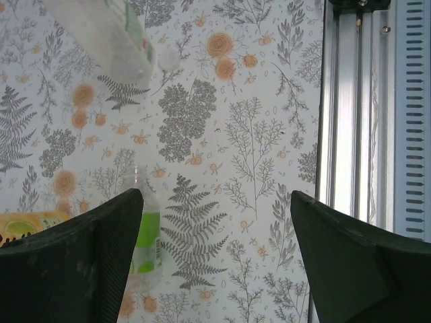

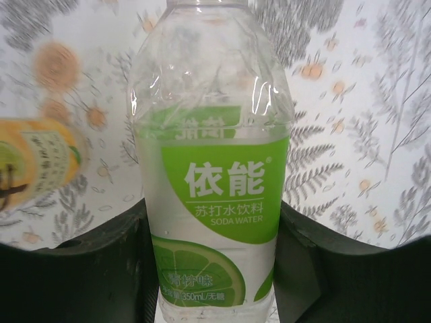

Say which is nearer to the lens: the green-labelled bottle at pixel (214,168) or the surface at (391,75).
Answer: green-labelled bottle at pixel (214,168)
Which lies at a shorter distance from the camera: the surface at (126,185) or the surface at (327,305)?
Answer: surface at (327,305)
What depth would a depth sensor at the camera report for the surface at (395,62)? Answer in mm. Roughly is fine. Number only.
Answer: 218
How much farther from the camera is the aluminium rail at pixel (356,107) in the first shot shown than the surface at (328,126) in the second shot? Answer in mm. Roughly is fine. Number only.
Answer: 120
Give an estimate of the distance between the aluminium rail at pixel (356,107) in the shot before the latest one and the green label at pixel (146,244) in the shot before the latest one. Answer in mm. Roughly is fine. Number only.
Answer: 325
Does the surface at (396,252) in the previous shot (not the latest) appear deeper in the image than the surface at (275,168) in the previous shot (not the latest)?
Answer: No
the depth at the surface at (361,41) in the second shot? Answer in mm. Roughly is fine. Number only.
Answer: 216
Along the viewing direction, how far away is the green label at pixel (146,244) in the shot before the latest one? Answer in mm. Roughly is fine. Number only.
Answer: 328
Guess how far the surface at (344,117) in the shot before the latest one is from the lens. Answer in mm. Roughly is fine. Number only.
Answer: 349
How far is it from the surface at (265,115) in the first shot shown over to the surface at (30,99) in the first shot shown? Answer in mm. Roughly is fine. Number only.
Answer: 406
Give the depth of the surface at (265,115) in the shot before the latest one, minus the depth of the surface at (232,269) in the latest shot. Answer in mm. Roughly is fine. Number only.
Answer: 275
